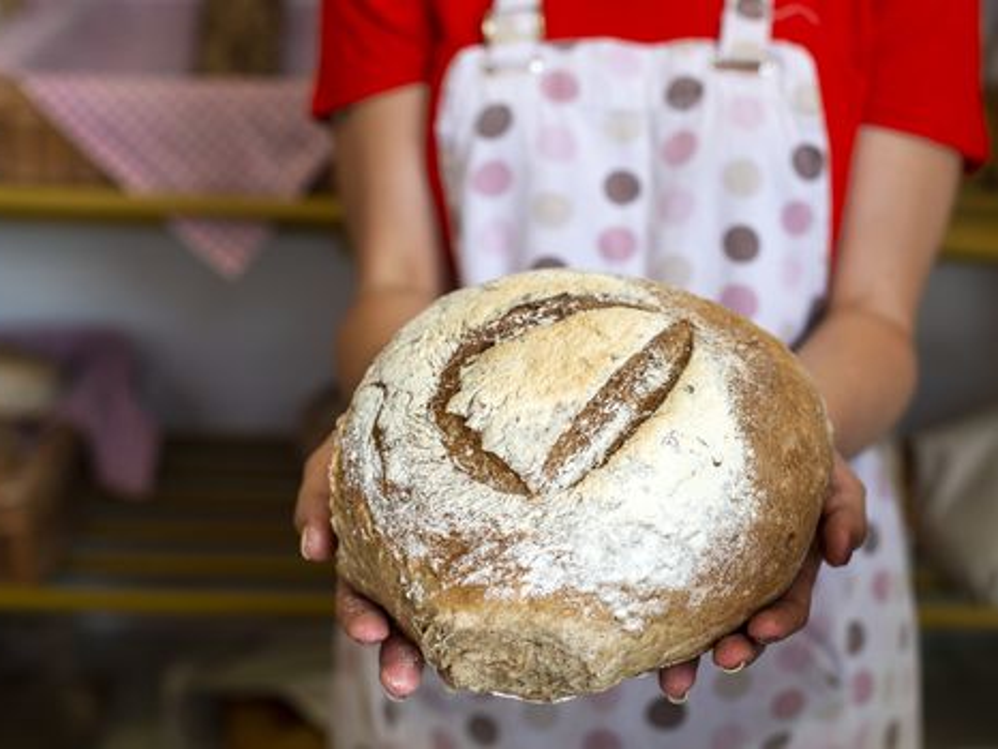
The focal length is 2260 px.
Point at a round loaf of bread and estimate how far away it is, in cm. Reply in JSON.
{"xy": [577, 480], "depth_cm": 131.1}
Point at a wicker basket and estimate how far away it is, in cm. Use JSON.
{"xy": [18, 140], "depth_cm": 236.5}
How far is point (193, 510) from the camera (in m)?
2.73
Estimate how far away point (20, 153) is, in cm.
237.2
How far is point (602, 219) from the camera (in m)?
1.63
